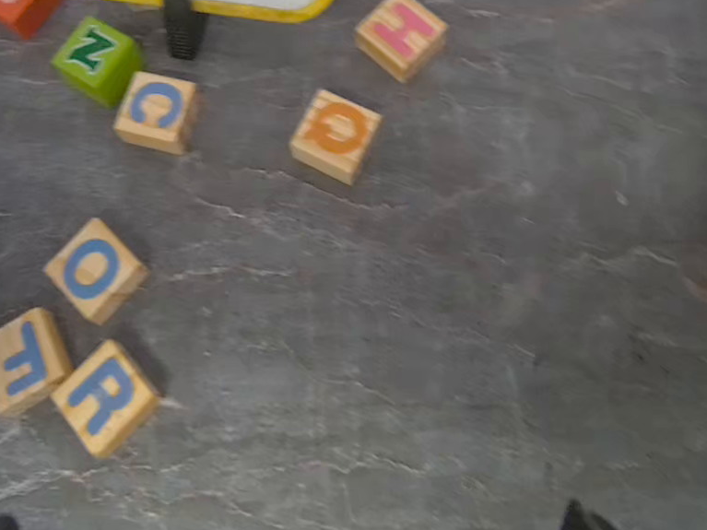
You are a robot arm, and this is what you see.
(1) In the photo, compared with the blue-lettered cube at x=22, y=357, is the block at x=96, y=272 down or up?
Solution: Up.
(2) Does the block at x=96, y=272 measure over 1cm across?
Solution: Yes.
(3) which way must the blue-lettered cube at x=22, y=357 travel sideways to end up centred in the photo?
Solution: Right.
